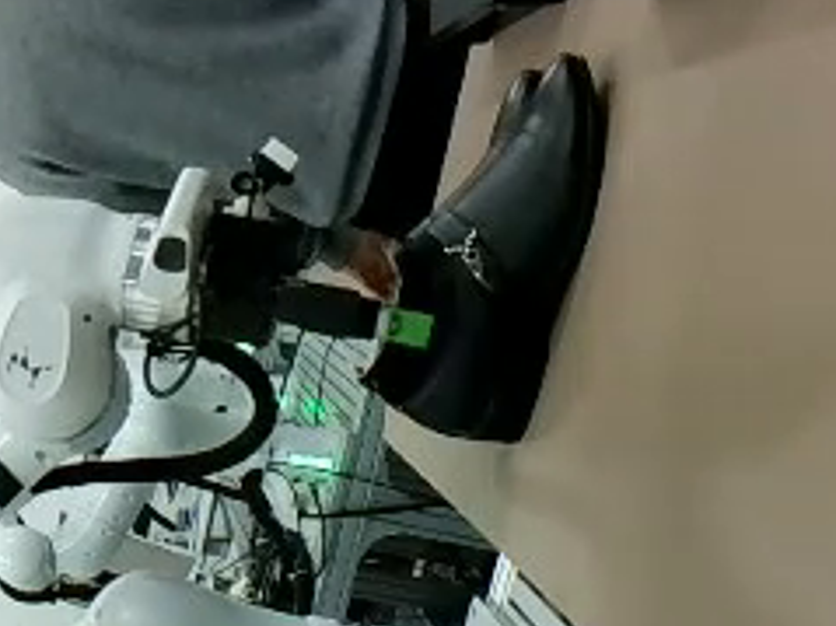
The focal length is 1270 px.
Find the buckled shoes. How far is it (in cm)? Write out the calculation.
Pixel: (498, 260)
Edge pixels: (435, 431), (550, 64)
Size in the image = sqrt((550 - 435)**2 + (431 - 64)**2) = 385 px
Actual size ~ 26.9 cm
Distance from the camera = focal length * actual size / size in the image = 1270 * 26.9 / 385 = 88.7 cm
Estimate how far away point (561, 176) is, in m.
0.795
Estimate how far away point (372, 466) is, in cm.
215.6
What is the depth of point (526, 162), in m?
0.816
